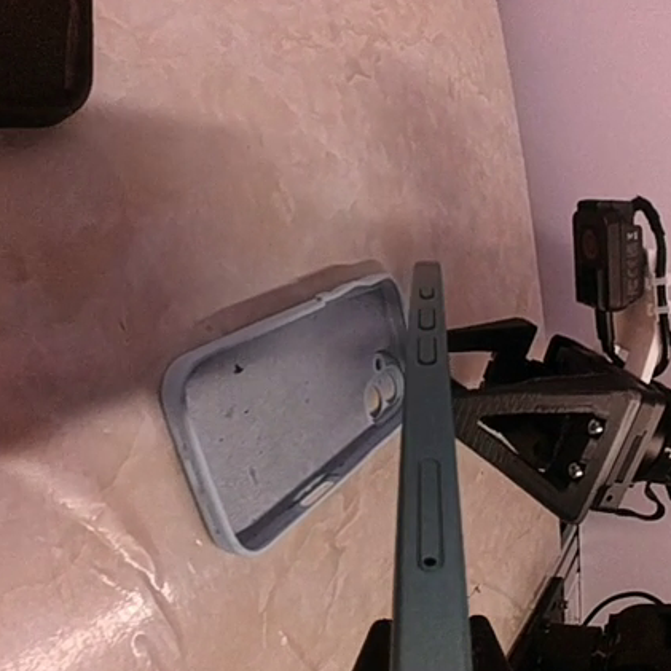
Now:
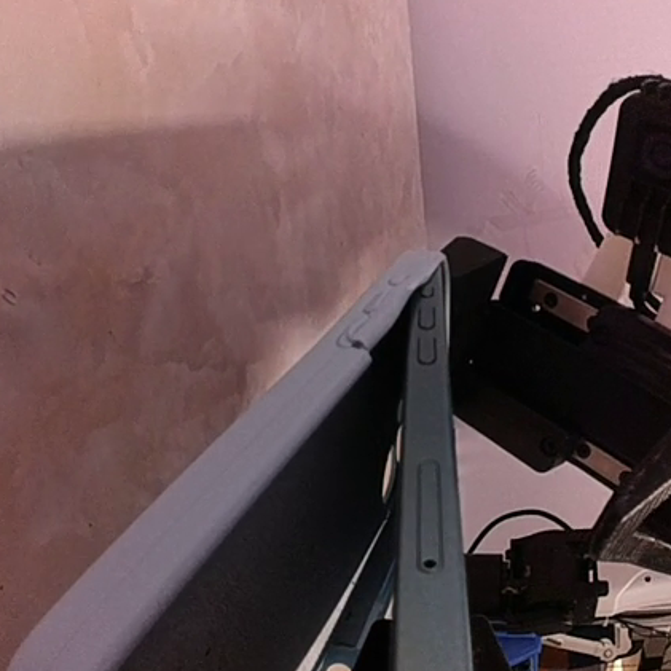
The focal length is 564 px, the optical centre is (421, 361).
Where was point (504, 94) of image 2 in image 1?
hidden
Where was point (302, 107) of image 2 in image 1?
[408, 234]
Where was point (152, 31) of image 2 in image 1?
[292, 190]
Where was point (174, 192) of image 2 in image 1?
[308, 288]
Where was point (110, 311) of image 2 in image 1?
[264, 350]
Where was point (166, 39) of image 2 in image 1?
[302, 194]
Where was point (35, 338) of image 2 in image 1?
[221, 354]
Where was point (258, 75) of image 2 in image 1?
[371, 214]
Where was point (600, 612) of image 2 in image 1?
out of view
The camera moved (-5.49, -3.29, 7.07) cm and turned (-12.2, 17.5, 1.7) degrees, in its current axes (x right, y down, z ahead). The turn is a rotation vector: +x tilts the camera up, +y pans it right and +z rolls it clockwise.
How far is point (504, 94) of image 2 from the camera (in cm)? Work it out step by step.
In image 1: hidden, so can't triangulate
Depth ≈ 51.1 cm
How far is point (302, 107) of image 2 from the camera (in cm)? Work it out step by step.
In image 1: (408, 234)
Lens distortion: too large to triangulate
Depth ≈ 21.1 cm
